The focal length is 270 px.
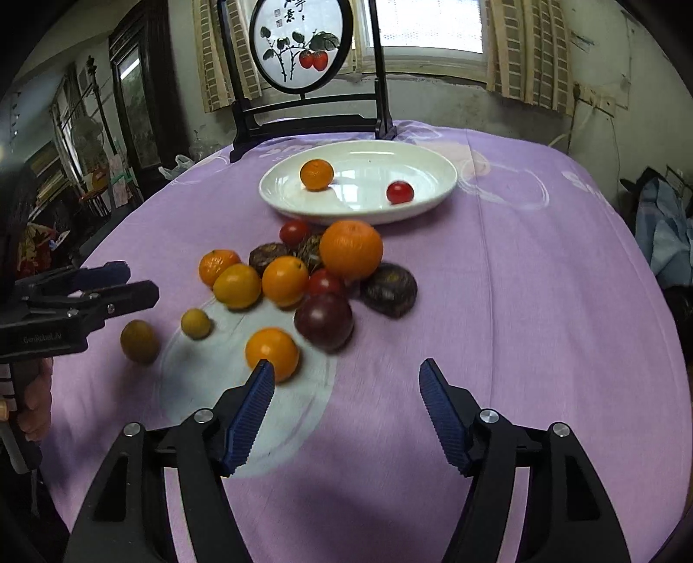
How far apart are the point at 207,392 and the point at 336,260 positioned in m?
0.14

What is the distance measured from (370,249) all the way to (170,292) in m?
0.22

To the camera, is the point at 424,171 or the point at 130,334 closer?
the point at 130,334

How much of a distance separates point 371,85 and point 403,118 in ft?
0.65

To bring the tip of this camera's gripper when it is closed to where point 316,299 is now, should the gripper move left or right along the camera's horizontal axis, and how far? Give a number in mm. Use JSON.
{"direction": "left", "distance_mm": 22}

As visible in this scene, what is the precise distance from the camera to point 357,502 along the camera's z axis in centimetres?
11.4

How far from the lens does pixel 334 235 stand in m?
0.18

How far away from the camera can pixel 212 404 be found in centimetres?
16.0

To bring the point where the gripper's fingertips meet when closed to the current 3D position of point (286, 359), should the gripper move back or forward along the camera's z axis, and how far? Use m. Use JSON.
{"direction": "forward", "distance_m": 0.028}

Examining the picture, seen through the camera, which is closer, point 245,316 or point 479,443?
point 479,443

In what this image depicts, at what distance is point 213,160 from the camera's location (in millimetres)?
533

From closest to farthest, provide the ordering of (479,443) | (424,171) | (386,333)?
(479,443) < (386,333) < (424,171)

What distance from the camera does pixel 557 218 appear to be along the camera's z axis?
0.25m

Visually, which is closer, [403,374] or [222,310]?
[403,374]

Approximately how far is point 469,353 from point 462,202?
204 mm

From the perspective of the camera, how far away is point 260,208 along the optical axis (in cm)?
33.3

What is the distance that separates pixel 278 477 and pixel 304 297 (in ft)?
0.46

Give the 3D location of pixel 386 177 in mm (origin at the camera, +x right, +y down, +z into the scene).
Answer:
(54, -164, 346)

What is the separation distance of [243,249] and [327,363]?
170 mm

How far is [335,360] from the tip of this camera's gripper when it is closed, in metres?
0.05

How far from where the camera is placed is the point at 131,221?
395mm

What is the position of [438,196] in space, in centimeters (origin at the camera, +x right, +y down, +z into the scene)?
(9.0, -9.8, 24.2)

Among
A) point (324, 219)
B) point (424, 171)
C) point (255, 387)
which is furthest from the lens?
point (424, 171)

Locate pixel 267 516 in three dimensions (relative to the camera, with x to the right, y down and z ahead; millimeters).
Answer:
(-46, 127, 109)

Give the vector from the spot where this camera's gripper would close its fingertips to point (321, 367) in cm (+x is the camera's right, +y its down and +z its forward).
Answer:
(-1.9, 1.3, 4.7)

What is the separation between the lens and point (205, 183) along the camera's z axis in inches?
17.16

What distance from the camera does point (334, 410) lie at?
6.08 inches
